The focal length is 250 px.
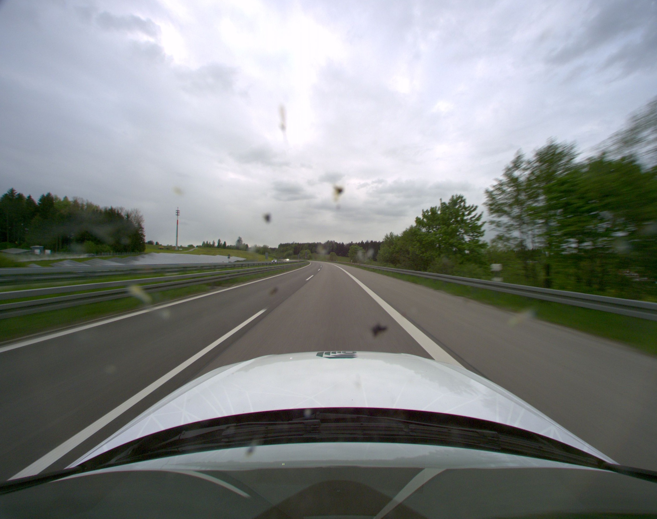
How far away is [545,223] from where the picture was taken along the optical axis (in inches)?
613

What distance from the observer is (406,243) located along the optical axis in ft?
121

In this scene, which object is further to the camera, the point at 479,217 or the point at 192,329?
the point at 479,217

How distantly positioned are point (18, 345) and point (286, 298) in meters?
6.66

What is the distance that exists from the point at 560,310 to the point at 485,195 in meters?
15.2

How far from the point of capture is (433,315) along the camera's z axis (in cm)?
660

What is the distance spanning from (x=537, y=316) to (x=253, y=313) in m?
7.55

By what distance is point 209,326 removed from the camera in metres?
5.80

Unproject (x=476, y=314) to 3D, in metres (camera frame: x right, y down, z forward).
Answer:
(3.90, 1.51, 6.70)

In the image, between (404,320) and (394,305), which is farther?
(394,305)

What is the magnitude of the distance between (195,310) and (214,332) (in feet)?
10.3

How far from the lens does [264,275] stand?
23182mm

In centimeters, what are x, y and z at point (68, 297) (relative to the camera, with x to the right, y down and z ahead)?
(-685, 100, 636)

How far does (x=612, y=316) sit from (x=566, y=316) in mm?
709

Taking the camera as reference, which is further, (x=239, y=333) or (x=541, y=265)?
(x=541, y=265)

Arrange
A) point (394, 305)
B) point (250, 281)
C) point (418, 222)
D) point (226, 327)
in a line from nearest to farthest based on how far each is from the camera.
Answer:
point (226, 327), point (394, 305), point (250, 281), point (418, 222)

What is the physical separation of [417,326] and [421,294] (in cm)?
523

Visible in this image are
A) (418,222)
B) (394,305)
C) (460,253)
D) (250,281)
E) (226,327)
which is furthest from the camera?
(418,222)

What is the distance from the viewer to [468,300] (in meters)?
8.95

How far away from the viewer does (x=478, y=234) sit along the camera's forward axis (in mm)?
28513

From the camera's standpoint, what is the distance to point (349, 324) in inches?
227

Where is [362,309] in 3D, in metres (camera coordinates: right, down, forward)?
(0.91, 1.55, 7.54)

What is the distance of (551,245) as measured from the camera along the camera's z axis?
55.3 ft
